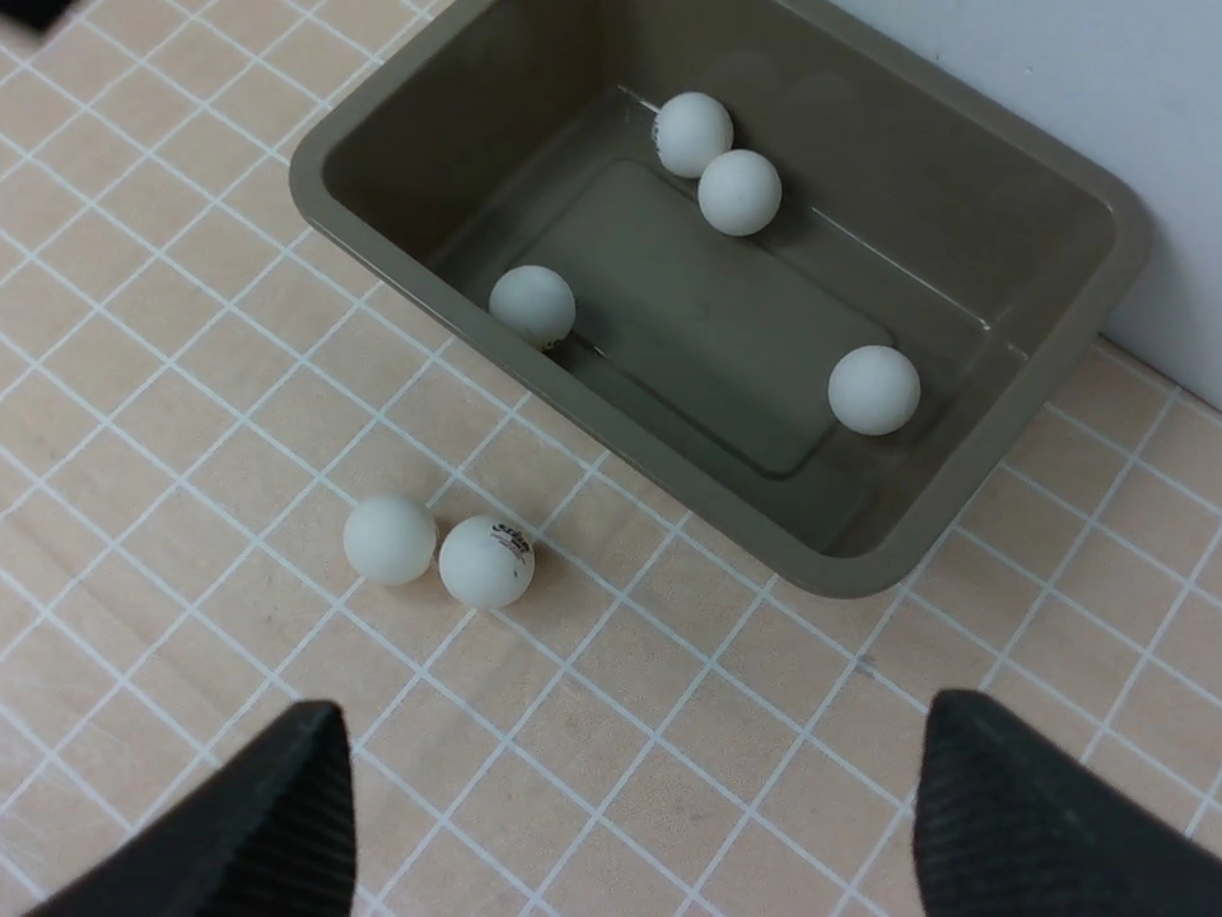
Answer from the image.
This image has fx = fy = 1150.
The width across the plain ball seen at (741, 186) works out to 39 mm.
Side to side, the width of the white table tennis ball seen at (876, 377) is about 40 mm.
